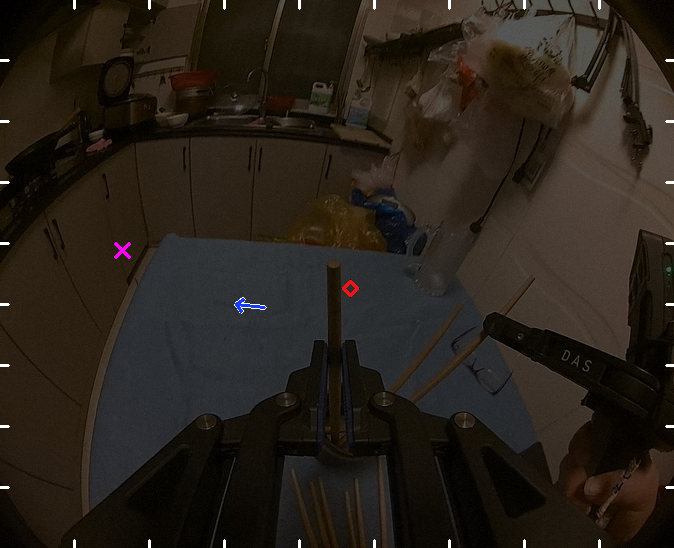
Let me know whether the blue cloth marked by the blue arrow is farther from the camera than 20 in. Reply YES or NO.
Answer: NO.
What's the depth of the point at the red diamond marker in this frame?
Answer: 19.4 in.
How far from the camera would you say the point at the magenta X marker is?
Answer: 41.3 in.
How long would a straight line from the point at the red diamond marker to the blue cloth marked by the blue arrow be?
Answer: 8.3 in.
